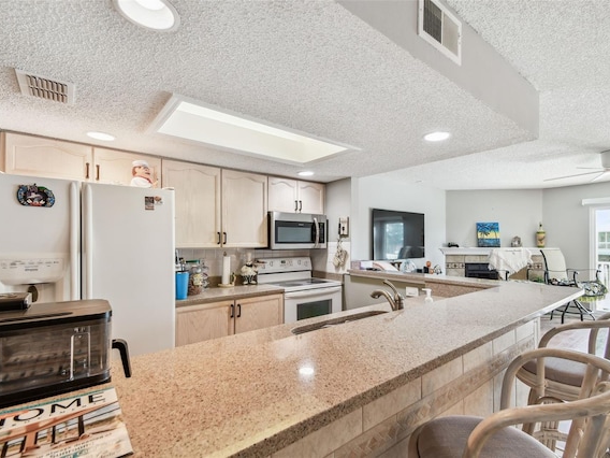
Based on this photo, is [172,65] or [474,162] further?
[474,162]

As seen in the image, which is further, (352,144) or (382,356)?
(352,144)

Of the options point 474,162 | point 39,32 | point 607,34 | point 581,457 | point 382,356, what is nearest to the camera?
point 581,457

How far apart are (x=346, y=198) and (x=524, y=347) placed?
7.48 feet

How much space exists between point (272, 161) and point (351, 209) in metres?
1.20

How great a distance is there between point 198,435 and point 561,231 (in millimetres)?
6840

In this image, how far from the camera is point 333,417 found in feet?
2.10

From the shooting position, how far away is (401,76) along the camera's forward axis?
1.26 meters

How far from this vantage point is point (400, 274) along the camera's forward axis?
9.69 feet

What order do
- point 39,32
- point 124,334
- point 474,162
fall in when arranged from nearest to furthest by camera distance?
point 39,32, point 124,334, point 474,162

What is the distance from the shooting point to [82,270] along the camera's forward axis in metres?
1.82

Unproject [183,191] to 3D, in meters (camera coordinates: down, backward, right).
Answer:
(-0.33, -2.78, -1.07)

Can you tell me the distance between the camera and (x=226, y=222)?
9.84ft

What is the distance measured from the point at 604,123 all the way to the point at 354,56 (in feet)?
8.14

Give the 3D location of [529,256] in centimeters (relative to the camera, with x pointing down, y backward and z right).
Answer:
(49, -525, 401)

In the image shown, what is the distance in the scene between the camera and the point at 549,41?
135 centimetres

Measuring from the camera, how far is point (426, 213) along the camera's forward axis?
522 centimetres

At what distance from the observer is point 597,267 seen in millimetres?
4967

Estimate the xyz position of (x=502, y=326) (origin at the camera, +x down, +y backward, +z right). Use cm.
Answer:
(39, -119, 79)

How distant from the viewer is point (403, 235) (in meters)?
4.59

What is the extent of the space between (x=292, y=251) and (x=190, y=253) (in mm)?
1195

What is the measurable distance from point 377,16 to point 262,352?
1.14 m
